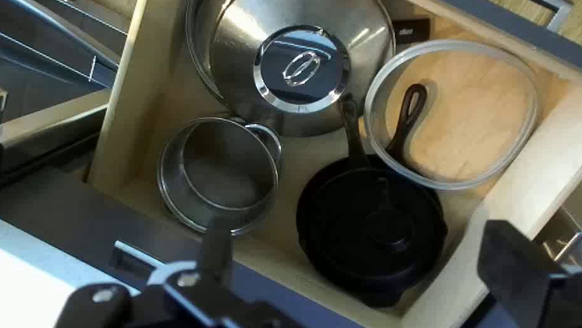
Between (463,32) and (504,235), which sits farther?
(463,32)

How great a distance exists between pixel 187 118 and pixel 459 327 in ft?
1.903

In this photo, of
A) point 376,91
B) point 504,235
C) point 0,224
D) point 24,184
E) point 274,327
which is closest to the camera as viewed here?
point 274,327

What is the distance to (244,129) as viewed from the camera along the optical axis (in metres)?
0.771

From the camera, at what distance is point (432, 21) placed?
27.30 inches

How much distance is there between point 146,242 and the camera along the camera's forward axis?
22.35 inches

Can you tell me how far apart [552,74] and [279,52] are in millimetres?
404

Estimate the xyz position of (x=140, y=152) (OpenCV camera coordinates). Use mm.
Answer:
(-283, -22, 856)

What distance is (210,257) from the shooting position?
0.418 feet

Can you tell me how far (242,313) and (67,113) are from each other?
0.673m

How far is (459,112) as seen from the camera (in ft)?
2.499

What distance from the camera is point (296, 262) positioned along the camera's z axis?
35.45 inches

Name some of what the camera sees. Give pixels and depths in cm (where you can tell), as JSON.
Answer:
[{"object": "silver pot", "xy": [218, 175], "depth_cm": 88.2}, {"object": "black pan", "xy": [371, 229], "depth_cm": 82.4}, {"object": "clear round container", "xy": [530, 96]}]

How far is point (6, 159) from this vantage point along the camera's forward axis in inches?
21.27

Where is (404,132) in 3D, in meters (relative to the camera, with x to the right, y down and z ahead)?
(0.182, -0.051, 0.764)

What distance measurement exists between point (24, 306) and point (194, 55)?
468 mm

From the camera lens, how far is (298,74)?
27.74 inches

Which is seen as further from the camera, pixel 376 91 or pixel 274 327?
pixel 376 91
